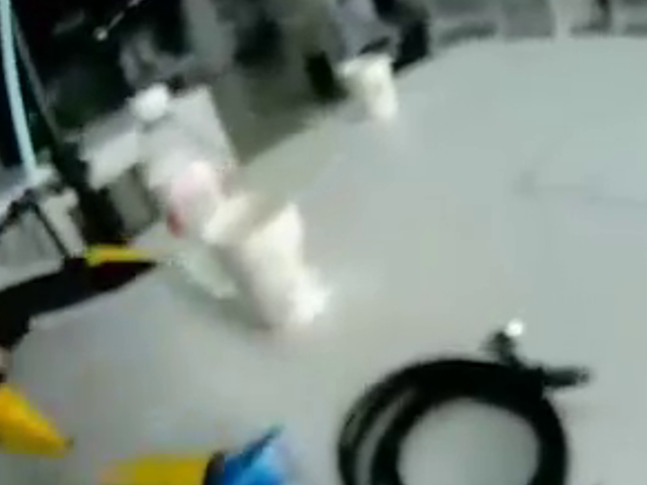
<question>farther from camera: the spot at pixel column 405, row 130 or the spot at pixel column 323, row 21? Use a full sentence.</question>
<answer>From the camera's viewpoint, the farther of the spot at pixel column 405, row 130 and the spot at pixel column 323, row 21 is the spot at pixel column 323, row 21.</answer>
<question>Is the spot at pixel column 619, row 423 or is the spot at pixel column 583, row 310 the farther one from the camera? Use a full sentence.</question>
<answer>Between the spot at pixel column 619, row 423 and the spot at pixel column 583, row 310, the more distant from the lens is the spot at pixel column 583, row 310.</answer>
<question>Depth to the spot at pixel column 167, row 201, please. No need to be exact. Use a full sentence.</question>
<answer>The spot at pixel column 167, row 201 sits 14 in from the camera.</answer>
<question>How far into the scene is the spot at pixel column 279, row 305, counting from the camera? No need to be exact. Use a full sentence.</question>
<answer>The estimated depth of the spot at pixel column 279, row 305 from the camera is 12 in.</answer>
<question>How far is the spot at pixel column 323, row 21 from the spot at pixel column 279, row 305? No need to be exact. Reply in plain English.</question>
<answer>Straight-line distance, the spot at pixel column 323, row 21 to the spot at pixel column 279, row 305: 190 in.</answer>
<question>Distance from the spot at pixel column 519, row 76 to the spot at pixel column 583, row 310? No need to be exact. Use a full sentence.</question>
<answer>The direct distance between the spot at pixel column 583, row 310 and the spot at pixel column 519, row 76 works out to 20 in.</answer>
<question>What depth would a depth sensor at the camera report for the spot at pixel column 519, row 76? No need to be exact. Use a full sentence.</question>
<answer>The spot at pixel column 519, row 76 appears at a camera distance of 25 in.</answer>
